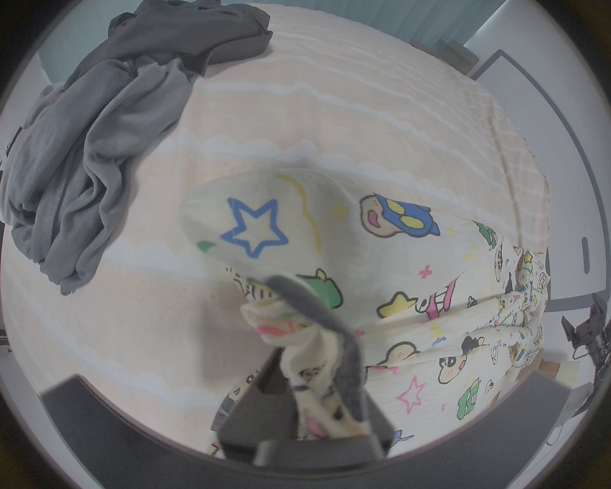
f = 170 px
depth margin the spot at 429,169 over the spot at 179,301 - 6 cm
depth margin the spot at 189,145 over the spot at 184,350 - 2 cm
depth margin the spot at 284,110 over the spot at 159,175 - 3 cm
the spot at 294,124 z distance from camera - 10 cm
